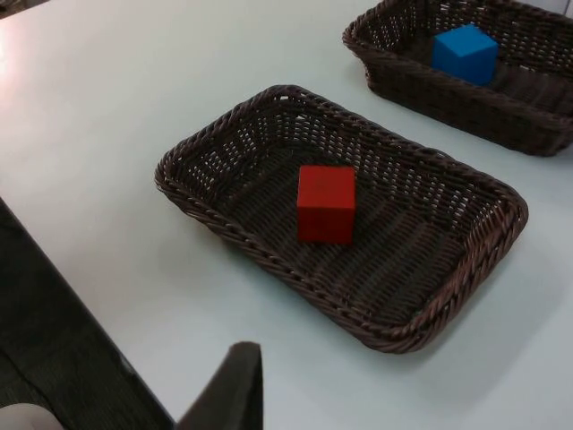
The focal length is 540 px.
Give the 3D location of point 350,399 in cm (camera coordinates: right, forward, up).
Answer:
(4.9, 41.0, -12.7)

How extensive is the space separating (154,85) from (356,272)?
39.3 centimetres

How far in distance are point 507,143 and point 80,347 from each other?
1.084 metres

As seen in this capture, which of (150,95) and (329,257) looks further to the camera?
(150,95)

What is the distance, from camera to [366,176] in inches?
21.35

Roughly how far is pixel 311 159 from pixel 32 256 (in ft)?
3.882

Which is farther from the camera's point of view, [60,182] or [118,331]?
[60,182]

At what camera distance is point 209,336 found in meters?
0.452

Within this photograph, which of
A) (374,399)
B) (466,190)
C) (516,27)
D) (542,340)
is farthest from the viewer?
(516,27)

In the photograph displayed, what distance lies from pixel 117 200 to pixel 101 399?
0.795 m

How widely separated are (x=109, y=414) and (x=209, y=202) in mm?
836

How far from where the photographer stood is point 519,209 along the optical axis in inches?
17.34

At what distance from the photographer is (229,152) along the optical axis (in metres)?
0.556

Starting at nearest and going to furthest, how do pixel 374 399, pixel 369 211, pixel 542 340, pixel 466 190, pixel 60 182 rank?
pixel 374 399
pixel 542 340
pixel 466 190
pixel 369 211
pixel 60 182

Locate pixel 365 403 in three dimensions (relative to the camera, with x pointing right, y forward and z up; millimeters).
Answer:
(60, 407, -129)

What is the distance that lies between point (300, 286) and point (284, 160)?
20.3 centimetres

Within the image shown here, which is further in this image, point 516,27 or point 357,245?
point 516,27

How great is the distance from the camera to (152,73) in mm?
722

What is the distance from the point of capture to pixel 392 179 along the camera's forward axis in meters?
0.524

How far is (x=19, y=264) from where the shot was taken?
148.8 centimetres

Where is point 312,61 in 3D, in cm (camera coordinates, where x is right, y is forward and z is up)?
(3.7, 72.4, 22.3)

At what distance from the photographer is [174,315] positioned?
1.531 ft

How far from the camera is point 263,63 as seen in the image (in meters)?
0.728
